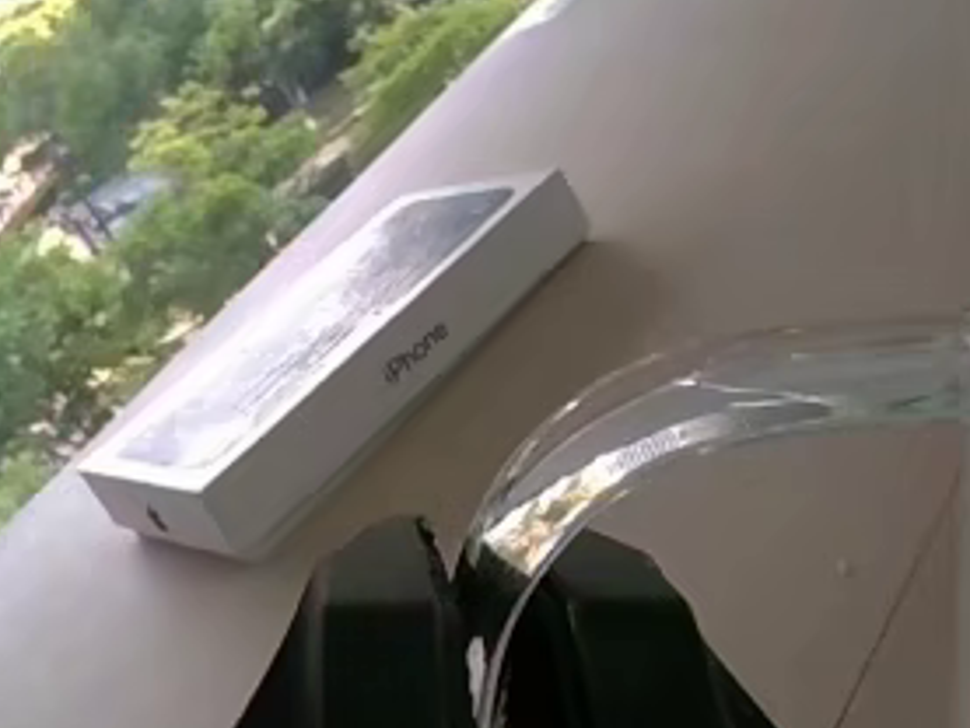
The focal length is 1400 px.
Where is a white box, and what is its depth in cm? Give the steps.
Location: (232, 453)
Edges: (140, 532), (558, 176)
Size in the image = √((558 − 140)² + (532 − 176)²) = 549 px
Actual size ≈ 18.6 cm
Distance = focal length × actual size ÷ size in the image = 1400 × 18.6 ÷ 549 = 47.4 cm
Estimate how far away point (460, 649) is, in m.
0.076
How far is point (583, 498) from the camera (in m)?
0.096
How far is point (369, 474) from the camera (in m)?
0.429
